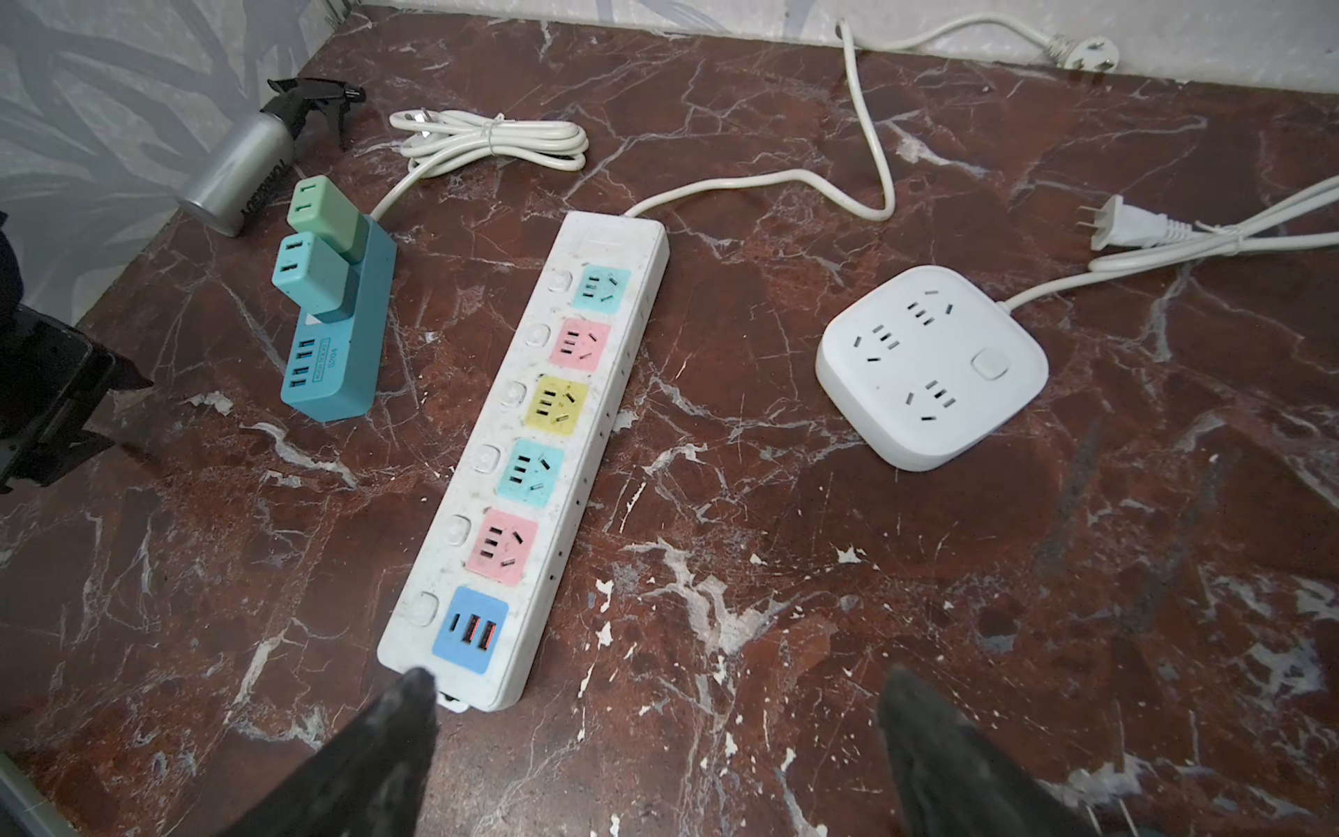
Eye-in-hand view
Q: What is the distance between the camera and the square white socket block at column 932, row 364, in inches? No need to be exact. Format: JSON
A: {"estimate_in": 10}
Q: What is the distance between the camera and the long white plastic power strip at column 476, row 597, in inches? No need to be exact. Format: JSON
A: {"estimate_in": 10}
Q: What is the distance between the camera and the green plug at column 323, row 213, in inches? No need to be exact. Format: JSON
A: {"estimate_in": 13}
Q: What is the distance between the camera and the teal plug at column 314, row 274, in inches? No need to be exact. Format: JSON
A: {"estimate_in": 13}
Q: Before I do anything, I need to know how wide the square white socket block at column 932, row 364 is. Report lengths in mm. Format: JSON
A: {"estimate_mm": 104}
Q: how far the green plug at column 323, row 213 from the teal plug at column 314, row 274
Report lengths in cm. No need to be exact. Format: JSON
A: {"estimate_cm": 5}
